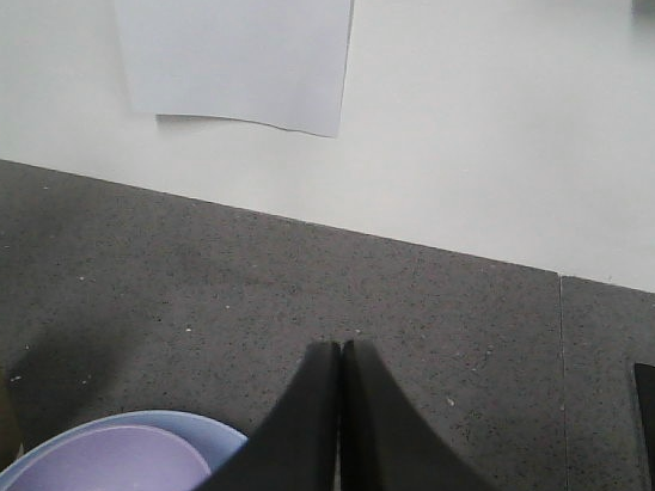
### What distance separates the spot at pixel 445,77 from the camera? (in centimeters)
51.6 cm

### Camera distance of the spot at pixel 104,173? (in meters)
0.706 m

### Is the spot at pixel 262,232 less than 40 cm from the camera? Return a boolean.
false

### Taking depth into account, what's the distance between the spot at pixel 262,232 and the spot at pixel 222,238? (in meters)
0.042 m

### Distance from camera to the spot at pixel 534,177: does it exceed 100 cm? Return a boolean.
false

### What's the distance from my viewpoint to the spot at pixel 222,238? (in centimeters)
63.4 cm

